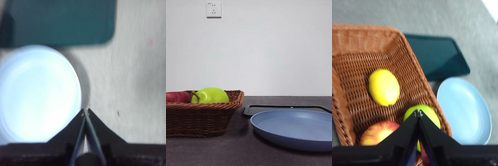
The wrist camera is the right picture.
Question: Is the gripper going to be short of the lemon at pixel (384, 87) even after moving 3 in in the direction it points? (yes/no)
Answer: Yes

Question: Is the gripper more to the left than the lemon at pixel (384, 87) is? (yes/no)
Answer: No

